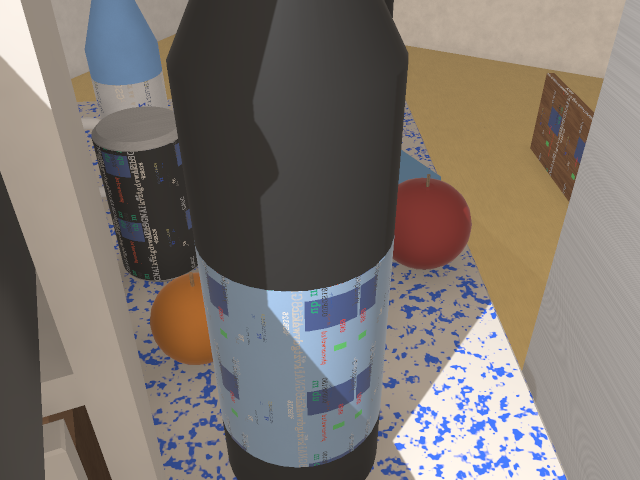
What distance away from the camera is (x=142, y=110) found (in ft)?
1.468

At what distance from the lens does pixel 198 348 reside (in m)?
0.379

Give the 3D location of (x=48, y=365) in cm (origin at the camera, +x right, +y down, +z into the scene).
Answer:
(-7.7, 3.6, 17.3)

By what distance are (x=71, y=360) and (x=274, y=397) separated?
0.397ft

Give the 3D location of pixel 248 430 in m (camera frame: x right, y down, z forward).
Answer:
(-0.035, 0.093, 0.296)

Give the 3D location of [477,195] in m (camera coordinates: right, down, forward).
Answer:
(0.570, -0.161, 2.204)

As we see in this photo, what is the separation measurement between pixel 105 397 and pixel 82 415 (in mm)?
68

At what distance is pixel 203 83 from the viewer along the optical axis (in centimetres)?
19.4

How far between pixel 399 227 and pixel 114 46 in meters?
0.270

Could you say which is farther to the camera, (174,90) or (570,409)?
(570,409)

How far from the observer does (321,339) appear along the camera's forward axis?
0.251 meters

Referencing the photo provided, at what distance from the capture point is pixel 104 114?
20.77 inches

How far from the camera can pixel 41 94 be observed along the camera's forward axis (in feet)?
0.414

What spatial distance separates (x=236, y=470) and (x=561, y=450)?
2.623ft

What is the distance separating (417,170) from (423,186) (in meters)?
0.150

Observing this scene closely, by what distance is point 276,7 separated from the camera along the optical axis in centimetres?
18.4

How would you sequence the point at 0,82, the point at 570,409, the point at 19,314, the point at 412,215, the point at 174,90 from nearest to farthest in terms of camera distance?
1. the point at 0,82
2. the point at 19,314
3. the point at 174,90
4. the point at 412,215
5. the point at 570,409

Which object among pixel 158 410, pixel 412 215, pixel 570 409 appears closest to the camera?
pixel 158 410

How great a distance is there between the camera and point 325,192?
0.688 feet

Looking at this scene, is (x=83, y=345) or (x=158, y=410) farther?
(x=158, y=410)

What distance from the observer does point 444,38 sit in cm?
339.0

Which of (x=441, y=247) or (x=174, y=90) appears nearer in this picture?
(x=174, y=90)

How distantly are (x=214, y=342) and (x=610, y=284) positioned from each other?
0.678 metres
